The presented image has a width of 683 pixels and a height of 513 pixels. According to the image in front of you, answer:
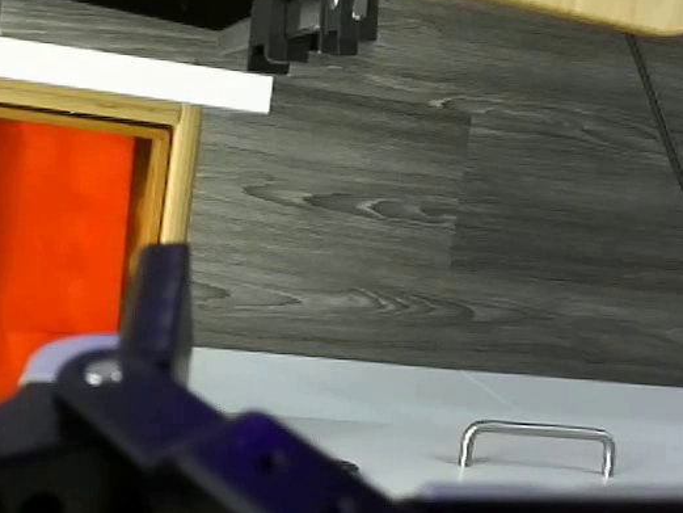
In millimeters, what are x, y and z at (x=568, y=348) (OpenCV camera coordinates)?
(346, 139, 1526)

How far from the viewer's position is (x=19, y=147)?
1.789ft

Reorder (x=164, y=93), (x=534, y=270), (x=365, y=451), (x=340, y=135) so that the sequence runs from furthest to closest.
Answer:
(x=534, y=270)
(x=340, y=135)
(x=365, y=451)
(x=164, y=93)

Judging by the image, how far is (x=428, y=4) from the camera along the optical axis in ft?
4.55

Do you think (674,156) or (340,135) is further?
(674,156)

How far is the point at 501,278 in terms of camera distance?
1.48m

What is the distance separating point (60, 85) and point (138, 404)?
395 mm

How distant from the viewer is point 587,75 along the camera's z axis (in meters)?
1.47

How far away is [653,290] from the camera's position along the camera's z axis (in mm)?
1554

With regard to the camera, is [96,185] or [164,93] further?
[96,185]

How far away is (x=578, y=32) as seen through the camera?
1458mm

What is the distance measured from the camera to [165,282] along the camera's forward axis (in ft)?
0.46

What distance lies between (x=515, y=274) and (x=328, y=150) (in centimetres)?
35.0

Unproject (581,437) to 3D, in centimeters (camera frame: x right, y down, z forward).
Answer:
(16.3, 12.3, 68.7)

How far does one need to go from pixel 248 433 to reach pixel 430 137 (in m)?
1.34

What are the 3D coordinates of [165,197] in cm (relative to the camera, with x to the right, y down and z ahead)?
(-9.8, -3.3, 52.9)

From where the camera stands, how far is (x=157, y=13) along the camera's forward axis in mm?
1235

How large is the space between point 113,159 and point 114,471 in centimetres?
47.1

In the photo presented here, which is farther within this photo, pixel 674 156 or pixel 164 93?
pixel 674 156

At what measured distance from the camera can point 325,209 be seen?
1393mm

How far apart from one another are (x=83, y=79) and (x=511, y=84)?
105.8cm

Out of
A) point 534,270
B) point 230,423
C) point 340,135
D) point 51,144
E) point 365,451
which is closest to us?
point 230,423

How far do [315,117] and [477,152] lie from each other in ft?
0.83
